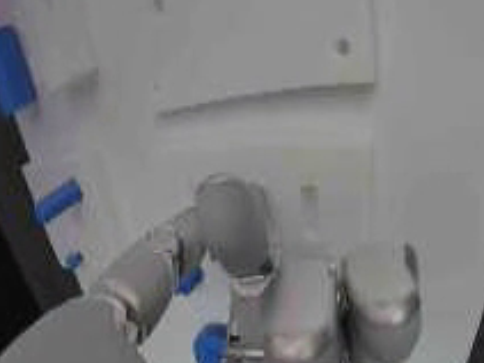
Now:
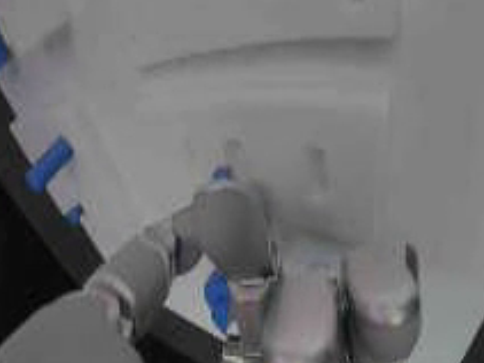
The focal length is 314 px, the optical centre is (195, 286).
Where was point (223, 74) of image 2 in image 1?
[230, 124]
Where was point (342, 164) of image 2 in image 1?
[332, 200]
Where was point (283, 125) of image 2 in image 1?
[280, 166]
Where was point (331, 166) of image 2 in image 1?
[321, 203]
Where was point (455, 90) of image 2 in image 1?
[427, 128]
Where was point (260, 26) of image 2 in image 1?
[265, 77]
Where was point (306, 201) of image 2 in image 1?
[298, 240]
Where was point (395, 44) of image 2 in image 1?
[376, 92]
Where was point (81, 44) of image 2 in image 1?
[104, 91]
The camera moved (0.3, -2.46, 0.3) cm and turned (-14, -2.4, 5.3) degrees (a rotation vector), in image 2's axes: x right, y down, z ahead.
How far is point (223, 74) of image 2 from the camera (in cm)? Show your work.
In image 1: (230, 124)
Lens distortion: too large to triangulate
Estimated depth ≈ 11.3 cm
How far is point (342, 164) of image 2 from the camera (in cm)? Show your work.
In image 1: (332, 200)
Lens distortion: too large to triangulate
Estimated depth ≈ 9.8 cm
